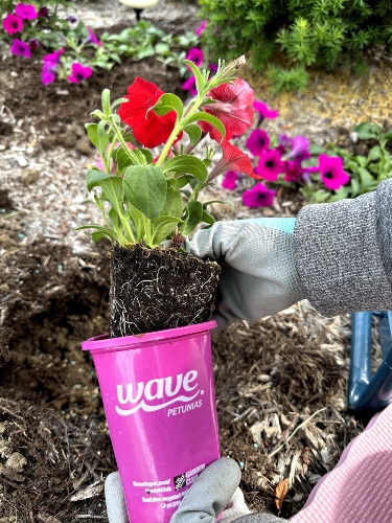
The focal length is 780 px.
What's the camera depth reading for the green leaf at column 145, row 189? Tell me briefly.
Roughly 23.8 inches.
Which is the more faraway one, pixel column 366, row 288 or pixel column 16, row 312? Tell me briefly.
Pixel column 16, row 312 is further away.
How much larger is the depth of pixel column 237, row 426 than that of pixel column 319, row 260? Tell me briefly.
About 4.9 inches.
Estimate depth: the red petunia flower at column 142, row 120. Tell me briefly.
I'd estimate 26.5 inches.
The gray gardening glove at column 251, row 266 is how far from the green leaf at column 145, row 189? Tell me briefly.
Just about 6.3 inches.
